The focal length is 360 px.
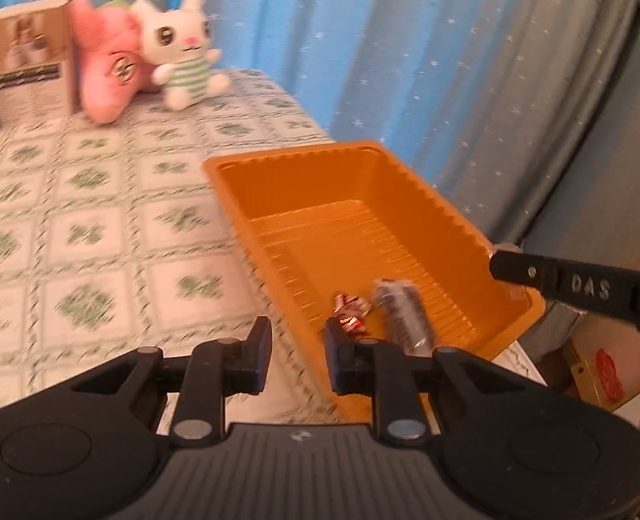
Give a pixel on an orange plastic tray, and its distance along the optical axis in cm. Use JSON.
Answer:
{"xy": [431, 201], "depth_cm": 35.9}

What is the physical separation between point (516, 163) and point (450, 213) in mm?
833

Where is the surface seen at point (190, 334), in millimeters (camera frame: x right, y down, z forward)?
(-99, 58, 264)

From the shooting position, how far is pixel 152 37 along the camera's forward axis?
0.407m

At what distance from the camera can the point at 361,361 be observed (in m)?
0.100

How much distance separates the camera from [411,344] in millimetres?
277

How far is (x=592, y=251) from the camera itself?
0.898m

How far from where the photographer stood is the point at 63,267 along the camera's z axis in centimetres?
26.8

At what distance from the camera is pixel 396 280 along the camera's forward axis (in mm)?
328

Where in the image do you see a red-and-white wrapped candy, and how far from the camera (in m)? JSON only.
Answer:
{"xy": [351, 310], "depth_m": 0.293}

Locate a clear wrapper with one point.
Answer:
(402, 317)

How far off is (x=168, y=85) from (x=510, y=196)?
1061 mm

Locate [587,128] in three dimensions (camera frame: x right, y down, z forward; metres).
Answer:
(0.848, -0.390, 0.862)

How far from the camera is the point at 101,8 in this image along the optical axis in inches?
15.09

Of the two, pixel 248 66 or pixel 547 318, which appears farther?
pixel 547 318

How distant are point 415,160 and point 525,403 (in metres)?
1.095

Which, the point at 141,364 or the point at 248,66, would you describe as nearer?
the point at 141,364

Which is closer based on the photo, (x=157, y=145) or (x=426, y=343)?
(x=426, y=343)

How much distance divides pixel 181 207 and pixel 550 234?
112.7cm

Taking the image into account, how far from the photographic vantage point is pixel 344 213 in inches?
16.14
